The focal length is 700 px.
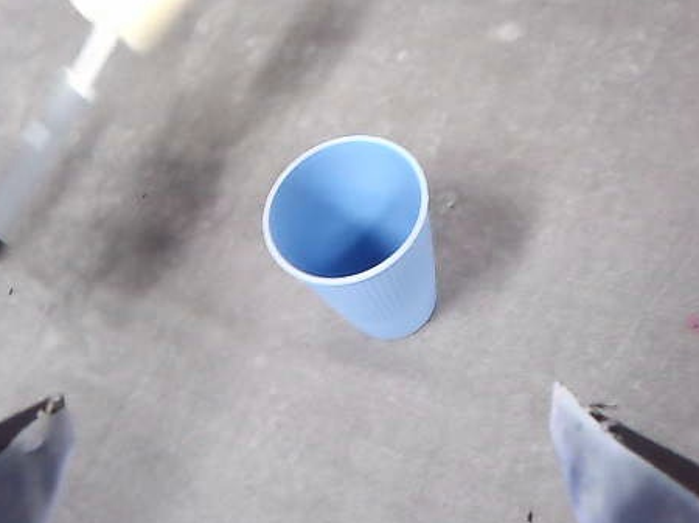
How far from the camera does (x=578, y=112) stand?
0.452 meters

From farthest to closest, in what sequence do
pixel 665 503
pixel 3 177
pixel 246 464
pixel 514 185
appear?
pixel 3 177 → pixel 514 185 → pixel 246 464 → pixel 665 503

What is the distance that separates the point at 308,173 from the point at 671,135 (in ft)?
0.732

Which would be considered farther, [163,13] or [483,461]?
[163,13]

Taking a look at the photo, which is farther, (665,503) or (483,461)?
(483,461)

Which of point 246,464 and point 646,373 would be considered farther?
point 246,464

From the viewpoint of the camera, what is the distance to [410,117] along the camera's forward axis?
0.486m

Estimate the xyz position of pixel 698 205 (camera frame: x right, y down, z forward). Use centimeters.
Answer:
(19.4, -3.1, 40.3)

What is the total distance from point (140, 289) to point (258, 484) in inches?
6.49

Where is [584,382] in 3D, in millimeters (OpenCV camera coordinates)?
(124, 64, 375)

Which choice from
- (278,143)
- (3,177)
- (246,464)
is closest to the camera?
(246,464)

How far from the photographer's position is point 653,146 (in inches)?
16.82

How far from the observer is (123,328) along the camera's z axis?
1.529ft

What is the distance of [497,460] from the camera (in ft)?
1.206

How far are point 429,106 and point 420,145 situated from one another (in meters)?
0.032

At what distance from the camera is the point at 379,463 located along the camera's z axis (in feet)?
1.253

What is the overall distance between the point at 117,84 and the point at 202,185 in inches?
5.65

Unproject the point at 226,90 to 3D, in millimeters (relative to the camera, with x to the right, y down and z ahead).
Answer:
(-96, -132, 542)

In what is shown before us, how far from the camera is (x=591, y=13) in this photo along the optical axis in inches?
19.07

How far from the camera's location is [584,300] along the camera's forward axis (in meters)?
0.395

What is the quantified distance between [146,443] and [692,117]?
15.03 inches

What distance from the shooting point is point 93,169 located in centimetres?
53.9

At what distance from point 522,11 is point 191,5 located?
0.906 feet
